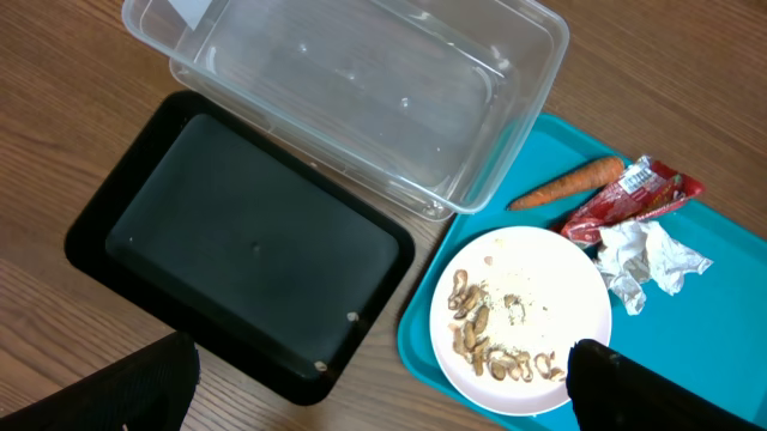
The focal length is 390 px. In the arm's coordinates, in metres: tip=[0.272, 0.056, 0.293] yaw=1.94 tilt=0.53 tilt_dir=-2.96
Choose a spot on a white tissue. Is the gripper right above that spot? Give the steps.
White tissue: pixel (642, 256)
Spot straight below the gripper: (350, 269)
Gap right in the image ≈ 0.285 m
Gap up in the image ≈ 0.015 m
Image right, in the arm's axes = (cos(yaw), sin(yaw)) = (cos(1.94), sin(1.94)) = (-0.361, 0.933)
Image up, in the arm's axes = (-sin(yaw), cos(yaw)) = (-0.933, -0.361)
Move = gap right * image right + gap up * image up = 0.285 * (-0.361, 0.933) + 0.015 * (-0.933, -0.361) = (-0.117, 0.260) m
Target = tip + move = (0.272, 0.056) + (-0.117, 0.260) = (0.155, 0.316) m
Distance to move = sqrt((-0.117)^2 + 0.260^2) = 0.285 m
Lined up (within 0.02 m)? 0.285 >= 0.02, so no
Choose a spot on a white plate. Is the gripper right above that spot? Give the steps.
White plate: pixel (544, 262)
Spot straight below the gripper: (350, 269)
Gap right in the image ≈ 0.199 m
Gap up in the image ≈ 0.008 m
Image right, in the arm's axes = (cos(yaw), sin(yaw)) = (cos(1.94), sin(1.94)) = (-0.361, 0.933)
Image up, in the arm's axes = (-sin(yaw), cos(yaw)) = (-0.933, -0.361)
Move = gap right * image right + gap up * image up = 0.199 * (-0.361, 0.933) + 0.008 * (-0.933, -0.361) = (-0.079, 0.183) m
Target = tip + move = (0.272, 0.056) + (-0.079, 0.183) = (0.193, 0.239) m
Distance to move = sqrt((-0.079)^2 + 0.183^2) = 0.199 m
Lined up (within 0.02 m)? 0.199 >= 0.02, so no
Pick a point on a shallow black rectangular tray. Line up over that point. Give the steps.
Shallow black rectangular tray: pixel (217, 232)
Spot straight below the gripper: (350, 269)
Gap right in the image ≈ -0.130 m
Gap up in the image ≈ 0.034 m
Image right, in the arm's axes = (cos(yaw), sin(yaw)) = (cos(1.94), sin(1.94)) = (-0.361, 0.933)
Image up, in the arm's axes = (-sin(yaw), cos(yaw)) = (-0.933, -0.361)
Move = gap right * image right + gap up * image up = -0.130 * (-0.361, 0.933) + 0.034 * (-0.933, -0.361) = (0.015, -0.134) m
Target = tip + move = (0.272, 0.056) + (0.015, -0.134) = (0.287, -0.078) m
Distance to move = sqrt(0.015^2 + (-0.134)^2) = 0.135 m
Lined up before moving (within 0.02 m)? 0.135 >= 0.02, so no
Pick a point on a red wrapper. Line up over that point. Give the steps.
Red wrapper: pixel (651, 190)
Spot straight below the gripper: (350, 269)
Gap right in the image ≈ 0.307 m
Gap up in the image ≈ 0.083 m
Image right, in the arm's axes = (cos(yaw), sin(yaw)) = (cos(1.94), sin(1.94)) = (-0.361, 0.933)
Image up, in the arm's axes = (-sin(yaw), cos(yaw)) = (-0.933, -0.361)
Move = gap right * image right + gap up * image up = 0.307 * (-0.361, 0.933) + 0.083 * (-0.933, -0.361) = (-0.188, 0.256) m
Target = tip + move = (0.272, 0.056) + (-0.188, 0.256) = (0.084, 0.312) m
Distance to move = sqrt((-0.188)^2 + 0.256^2) = 0.318 m
Lined up before moving (within 0.02 m)? 0.318 >= 0.02, so no
